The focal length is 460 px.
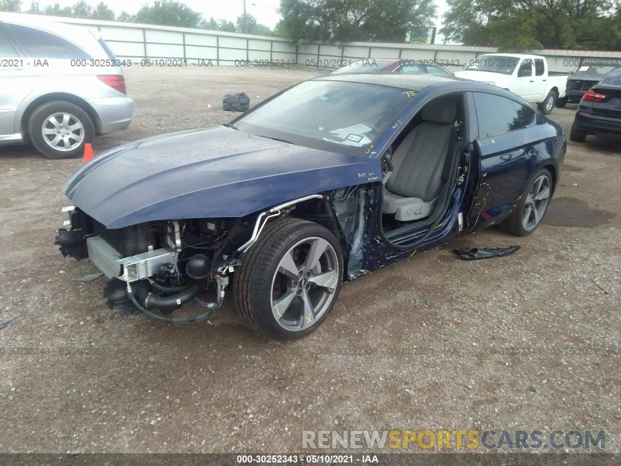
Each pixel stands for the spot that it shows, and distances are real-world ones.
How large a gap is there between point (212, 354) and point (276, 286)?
56 cm

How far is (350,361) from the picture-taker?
2709 millimetres

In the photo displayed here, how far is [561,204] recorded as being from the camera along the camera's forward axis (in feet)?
19.4

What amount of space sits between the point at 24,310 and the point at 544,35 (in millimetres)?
35759

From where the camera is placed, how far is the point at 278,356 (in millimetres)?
2713

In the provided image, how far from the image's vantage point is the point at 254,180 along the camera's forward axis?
256 cm

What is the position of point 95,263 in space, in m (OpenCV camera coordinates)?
(-1.30, 0.18, 2.75)

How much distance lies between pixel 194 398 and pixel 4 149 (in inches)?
246

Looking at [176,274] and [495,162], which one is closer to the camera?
[176,274]

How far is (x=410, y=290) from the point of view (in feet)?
11.7

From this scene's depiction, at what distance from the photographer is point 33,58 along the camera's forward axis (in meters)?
6.15

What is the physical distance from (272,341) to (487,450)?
1.32 metres

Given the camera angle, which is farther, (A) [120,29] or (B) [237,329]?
(A) [120,29]

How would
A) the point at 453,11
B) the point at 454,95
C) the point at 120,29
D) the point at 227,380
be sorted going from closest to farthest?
the point at 227,380, the point at 454,95, the point at 120,29, the point at 453,11

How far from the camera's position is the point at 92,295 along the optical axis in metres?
3.17

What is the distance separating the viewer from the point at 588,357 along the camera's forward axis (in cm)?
288

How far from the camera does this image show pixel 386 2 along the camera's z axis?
45094 mm

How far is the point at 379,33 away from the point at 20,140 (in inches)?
1751

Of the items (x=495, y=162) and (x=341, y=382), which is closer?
(x=341, y=382)

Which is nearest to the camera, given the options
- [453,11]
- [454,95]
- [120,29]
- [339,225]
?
[339,225]

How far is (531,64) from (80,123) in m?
12.0

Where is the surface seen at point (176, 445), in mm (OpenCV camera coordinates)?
(-617, 976, 2096)

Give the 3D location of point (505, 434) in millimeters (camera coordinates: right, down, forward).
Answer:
(971, 1003, 2271)
